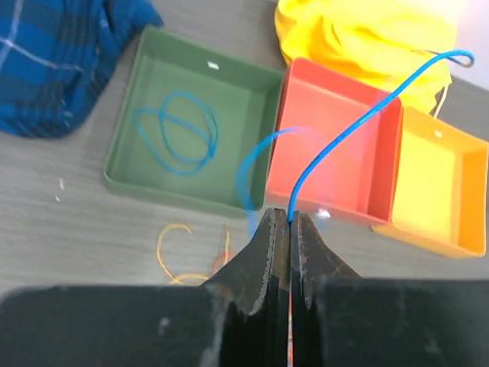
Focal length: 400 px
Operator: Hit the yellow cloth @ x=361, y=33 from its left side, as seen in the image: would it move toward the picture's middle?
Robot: no
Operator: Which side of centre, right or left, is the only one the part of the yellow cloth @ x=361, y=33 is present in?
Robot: right
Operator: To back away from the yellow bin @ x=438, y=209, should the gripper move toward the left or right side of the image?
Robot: left
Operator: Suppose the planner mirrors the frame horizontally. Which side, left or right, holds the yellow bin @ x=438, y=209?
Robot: left
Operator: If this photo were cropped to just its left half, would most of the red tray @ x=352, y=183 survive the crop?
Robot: no
